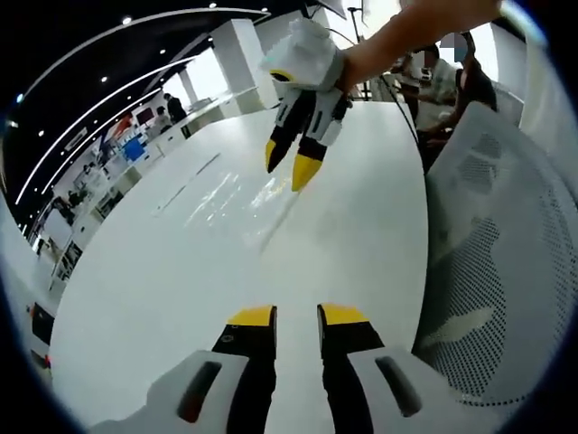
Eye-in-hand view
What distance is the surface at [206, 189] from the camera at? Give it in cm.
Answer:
Around 43.2 centimetres.
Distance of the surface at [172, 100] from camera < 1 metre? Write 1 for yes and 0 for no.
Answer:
0
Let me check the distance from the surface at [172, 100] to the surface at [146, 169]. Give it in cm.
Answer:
They're about 248.8 centimetres apart.
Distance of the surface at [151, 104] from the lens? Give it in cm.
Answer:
It's about 375.8 centimetres away.
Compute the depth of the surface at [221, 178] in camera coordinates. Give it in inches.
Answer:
I'd estimate 17.5 inches.
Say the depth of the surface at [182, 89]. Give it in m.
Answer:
I'd say 4.163 metres.
